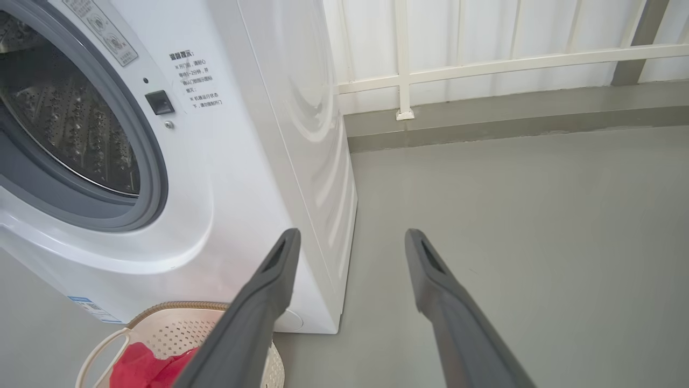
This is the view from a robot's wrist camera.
Q: What distance is there between point <473, 87> and point <65, 195>? Report lengths in centimetres. Tell me briefly.
A: Roughly 142.3 cm.
Q: Give me the depth of point <633, 57>. Report lengths in centimetres. Answer in a sentence.
A: It's 94.6 cm away.
Q: In this picture, how far from the camera is point <482, 335>? Report lengths in centimetres. Tell me briefly.
A: About 6.7 cm from the camera.
